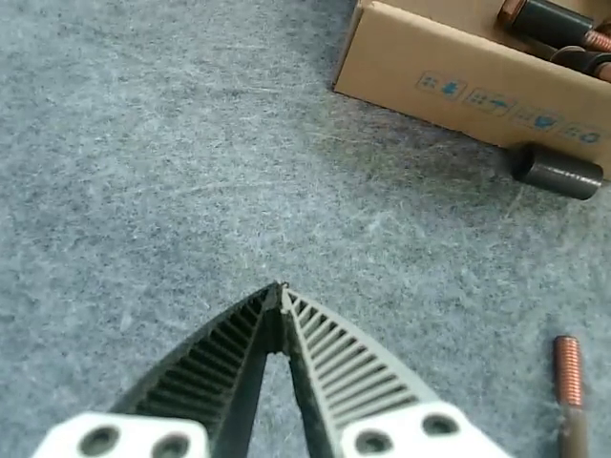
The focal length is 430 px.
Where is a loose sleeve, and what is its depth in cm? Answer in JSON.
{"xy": [558, 172], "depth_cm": 19.2}
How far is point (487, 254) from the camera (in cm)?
19.0
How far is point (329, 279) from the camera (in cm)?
17.6
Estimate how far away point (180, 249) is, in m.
0.17
